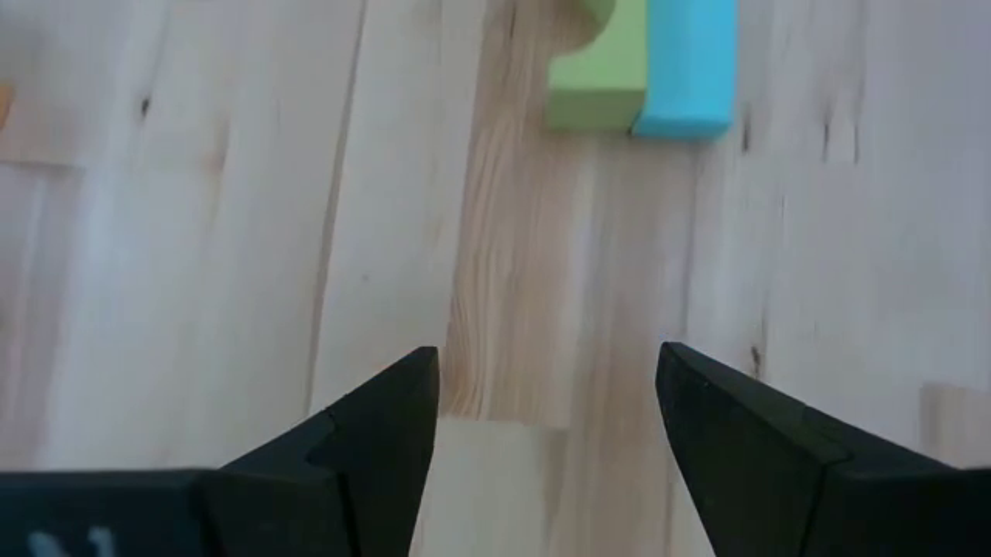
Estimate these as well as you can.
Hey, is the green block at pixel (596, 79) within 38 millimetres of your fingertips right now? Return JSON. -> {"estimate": false}
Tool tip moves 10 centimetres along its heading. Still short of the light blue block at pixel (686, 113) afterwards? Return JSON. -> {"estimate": false}
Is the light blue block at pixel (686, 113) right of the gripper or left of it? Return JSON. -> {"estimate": "right"}
